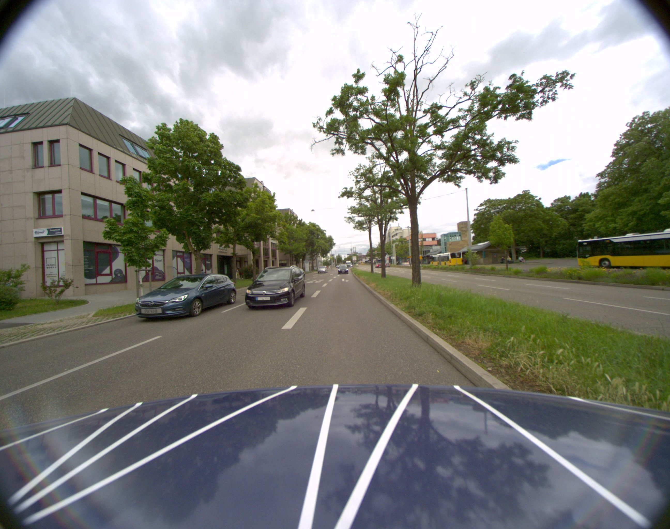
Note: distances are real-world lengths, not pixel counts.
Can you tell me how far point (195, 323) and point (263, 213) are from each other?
1633 cm

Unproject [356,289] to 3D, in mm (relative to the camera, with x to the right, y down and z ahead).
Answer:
(1334, 1472, 15784)

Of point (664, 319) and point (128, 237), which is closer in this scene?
point (664, 319)

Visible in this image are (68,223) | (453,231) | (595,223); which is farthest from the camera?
(453,231)

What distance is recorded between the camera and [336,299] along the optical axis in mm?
11693

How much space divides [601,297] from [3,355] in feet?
61.2

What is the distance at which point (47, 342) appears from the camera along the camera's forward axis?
5923 millimetres

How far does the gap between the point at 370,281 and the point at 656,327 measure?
1394 centimetres

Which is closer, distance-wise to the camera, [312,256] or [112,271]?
[112,271]

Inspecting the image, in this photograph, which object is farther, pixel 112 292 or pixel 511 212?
pixel 511 212

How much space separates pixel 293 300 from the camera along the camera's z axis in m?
9.43

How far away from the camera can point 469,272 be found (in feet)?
94.3

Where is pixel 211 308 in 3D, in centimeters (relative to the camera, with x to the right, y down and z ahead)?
(-472, 157, 887)

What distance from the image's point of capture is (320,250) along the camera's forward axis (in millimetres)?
79563

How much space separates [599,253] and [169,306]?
1344 inches

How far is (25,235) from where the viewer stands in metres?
15.4

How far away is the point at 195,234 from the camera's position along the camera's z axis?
15.2 meters

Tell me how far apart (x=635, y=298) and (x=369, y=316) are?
10.8 meters

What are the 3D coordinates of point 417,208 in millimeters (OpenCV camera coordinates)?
(3916, -2848, 11390)

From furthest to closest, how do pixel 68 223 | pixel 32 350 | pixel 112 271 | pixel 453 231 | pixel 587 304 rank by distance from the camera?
pixel 453 231
pixel 112 271
pixel 68 223
pixel 587 304
pixel 32 350

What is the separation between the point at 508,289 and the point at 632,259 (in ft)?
54.0

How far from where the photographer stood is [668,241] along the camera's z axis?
62.7 feet

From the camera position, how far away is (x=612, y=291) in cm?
1131
